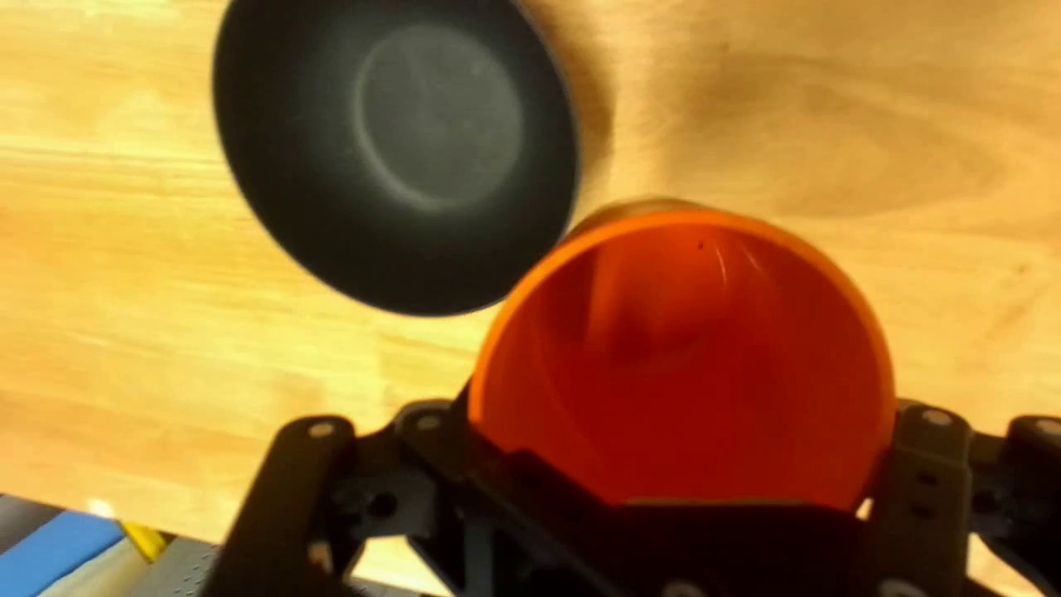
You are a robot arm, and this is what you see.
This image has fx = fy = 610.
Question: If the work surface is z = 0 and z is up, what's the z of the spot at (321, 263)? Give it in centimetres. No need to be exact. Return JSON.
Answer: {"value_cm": 6}

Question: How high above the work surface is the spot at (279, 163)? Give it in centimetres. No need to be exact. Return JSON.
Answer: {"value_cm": 5}

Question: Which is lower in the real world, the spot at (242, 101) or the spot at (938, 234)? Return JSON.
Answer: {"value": "spot at (938, 234)"}

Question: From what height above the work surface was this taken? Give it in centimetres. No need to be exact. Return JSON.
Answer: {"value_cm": 32}

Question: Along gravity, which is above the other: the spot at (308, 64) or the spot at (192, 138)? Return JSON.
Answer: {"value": "spot at (308, 64)"}

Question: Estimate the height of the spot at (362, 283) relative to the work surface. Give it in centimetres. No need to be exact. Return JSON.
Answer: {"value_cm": 6}

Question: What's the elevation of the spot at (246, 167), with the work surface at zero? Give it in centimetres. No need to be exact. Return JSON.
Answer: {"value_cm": 6}

